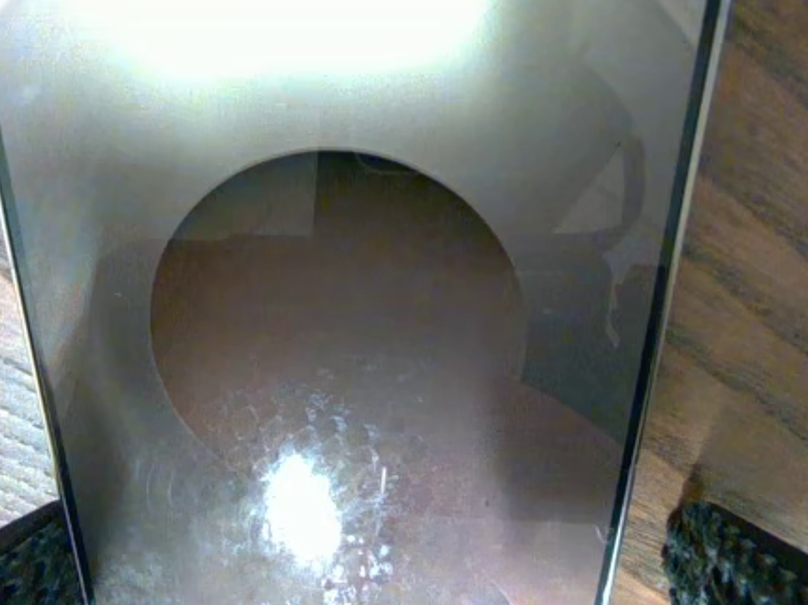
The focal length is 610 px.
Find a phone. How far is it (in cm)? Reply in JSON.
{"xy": [346, 181], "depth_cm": 7.3}
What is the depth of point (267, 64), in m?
0.068
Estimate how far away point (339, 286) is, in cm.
7.8
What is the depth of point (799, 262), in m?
0.078
